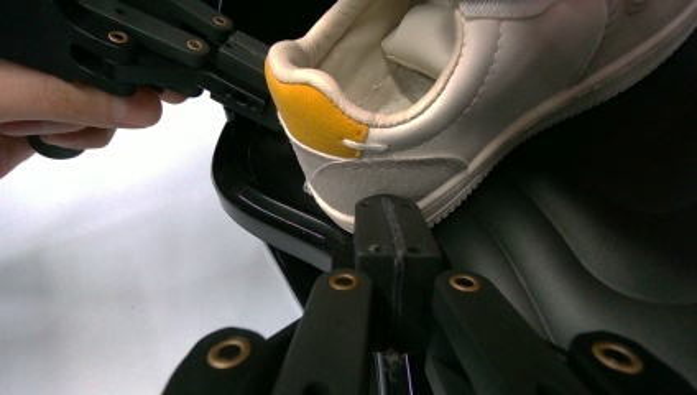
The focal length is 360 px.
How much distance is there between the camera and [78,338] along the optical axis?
23.0 centimetres

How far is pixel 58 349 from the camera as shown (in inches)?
8.87

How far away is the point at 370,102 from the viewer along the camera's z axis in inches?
5.63

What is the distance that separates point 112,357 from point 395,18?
0.816ft

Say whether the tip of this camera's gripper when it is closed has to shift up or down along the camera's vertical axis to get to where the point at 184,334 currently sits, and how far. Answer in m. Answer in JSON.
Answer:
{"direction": "down", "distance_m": 0.079}

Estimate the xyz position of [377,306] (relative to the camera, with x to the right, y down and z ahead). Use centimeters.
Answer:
(0.7, 2.3, 7.7)

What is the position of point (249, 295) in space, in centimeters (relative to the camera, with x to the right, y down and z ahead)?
(-6.7, 6.6, 24.4)

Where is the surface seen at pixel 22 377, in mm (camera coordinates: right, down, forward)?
(-196, 108, 215)

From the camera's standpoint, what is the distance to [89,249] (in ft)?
0.913

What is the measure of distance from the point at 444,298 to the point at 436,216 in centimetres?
6.2

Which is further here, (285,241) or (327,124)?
(285,241)

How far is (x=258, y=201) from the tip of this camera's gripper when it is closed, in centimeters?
6.7

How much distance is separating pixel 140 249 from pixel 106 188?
0.091m

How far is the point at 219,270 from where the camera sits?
25.9cm

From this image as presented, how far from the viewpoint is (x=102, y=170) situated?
34.1 centimetres

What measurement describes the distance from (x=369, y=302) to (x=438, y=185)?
0.170 ft

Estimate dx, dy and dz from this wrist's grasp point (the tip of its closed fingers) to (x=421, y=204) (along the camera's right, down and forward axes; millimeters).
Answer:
(15, -6, 1)

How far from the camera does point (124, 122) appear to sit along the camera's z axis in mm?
134

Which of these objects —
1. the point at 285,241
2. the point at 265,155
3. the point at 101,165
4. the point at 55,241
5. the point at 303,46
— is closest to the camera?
the point at 303,46

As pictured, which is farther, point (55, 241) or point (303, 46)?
point (55, 241)

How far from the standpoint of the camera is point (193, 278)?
255mm

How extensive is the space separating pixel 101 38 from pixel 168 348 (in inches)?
7.34

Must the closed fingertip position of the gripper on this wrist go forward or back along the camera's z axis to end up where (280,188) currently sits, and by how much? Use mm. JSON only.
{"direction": "forward", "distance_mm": 56}

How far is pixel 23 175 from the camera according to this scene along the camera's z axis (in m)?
0.342

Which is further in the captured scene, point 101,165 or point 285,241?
point 101,165

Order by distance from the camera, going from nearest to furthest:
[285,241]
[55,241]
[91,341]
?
[285,241] < [91,341] < [55,241]
